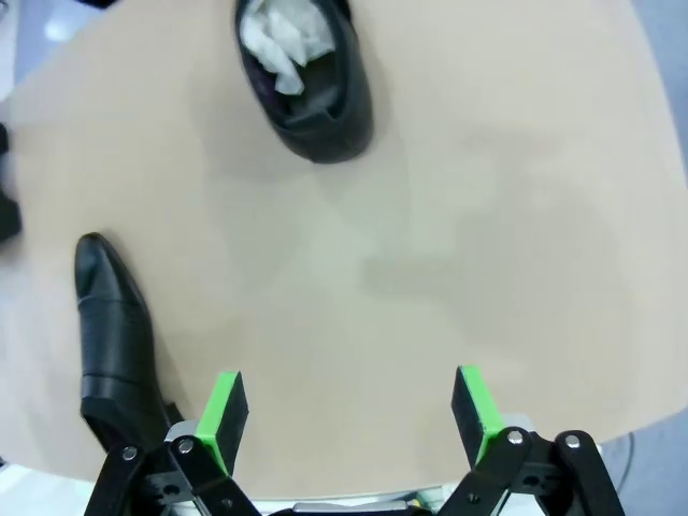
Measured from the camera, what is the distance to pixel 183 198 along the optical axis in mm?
337

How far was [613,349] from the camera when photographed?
291 millimetres

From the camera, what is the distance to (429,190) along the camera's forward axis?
0.981 ft

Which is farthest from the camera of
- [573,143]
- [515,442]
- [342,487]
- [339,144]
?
[342,487]

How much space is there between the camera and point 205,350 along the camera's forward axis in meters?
0.360

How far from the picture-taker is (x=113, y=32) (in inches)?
12.68

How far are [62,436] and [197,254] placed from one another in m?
0.414

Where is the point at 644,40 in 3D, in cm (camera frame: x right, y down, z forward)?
(27.8, -21.0, 23.5)

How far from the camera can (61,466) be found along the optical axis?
465 millimetres

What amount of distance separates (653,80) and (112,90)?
53.5cm

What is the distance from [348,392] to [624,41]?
0.415 meters

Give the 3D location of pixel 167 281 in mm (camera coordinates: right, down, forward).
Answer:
(-173, 14, 355)

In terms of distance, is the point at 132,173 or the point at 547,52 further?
the point at 132,173

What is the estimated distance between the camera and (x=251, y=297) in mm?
341

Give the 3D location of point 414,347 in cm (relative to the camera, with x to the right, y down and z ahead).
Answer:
(6.0, 6.9, 32.3)

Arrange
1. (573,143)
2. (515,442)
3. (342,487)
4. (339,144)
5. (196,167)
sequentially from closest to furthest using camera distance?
(515,442) → (339,144) → (573,143) → (196,167) → (342,487)

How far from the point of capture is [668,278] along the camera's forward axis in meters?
0.270

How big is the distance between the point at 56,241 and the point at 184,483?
43.1cm

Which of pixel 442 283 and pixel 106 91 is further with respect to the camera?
pixel 106 91

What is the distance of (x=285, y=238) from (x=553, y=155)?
0.234 metres

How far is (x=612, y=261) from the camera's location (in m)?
0.280

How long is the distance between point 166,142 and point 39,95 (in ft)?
0.803

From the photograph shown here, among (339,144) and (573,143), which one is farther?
(573,143)
